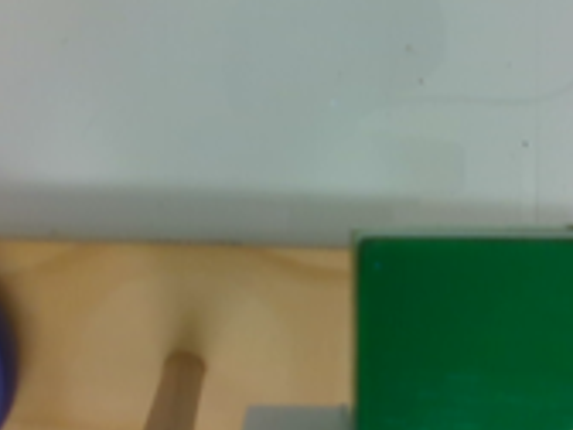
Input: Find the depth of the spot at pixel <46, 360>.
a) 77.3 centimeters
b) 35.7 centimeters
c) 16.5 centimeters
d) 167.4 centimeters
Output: b
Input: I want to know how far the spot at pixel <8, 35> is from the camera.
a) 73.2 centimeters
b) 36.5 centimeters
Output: b
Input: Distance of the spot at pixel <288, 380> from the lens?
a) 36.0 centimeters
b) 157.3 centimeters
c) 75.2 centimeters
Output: a
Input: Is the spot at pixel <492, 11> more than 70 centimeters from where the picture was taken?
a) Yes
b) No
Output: b
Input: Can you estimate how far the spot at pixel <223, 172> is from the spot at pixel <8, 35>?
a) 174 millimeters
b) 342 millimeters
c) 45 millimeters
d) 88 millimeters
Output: d
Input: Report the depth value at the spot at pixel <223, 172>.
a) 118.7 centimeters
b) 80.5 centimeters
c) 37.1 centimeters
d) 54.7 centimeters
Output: c
